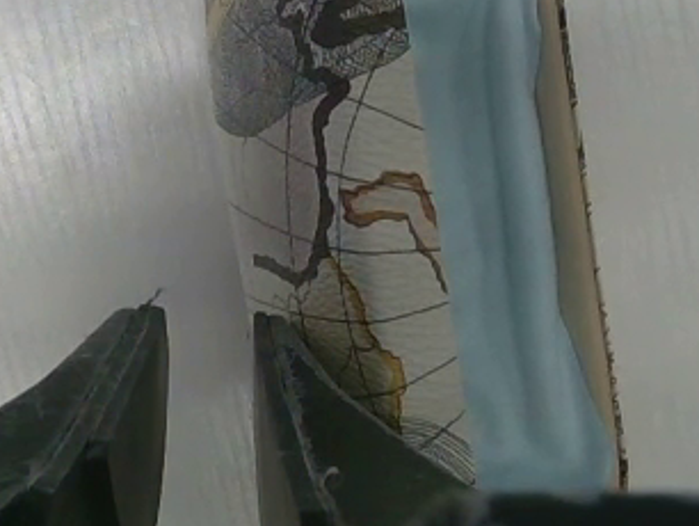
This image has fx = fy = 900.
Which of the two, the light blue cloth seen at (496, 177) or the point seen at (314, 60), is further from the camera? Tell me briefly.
It would be the light blue cloth.
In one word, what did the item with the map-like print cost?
Unknown
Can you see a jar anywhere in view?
No, there's no jar.
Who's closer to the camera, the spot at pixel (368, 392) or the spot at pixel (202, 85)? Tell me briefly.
It's the spot at pixel (368, 392).
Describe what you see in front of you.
My two dark gripper jaws are at the bottom of the view, above a pale surface. Ahead is a long object with a map-like print of dark, orange and yellow lines. A strip of light blue fabric lies along it, with a tan strip beyond.
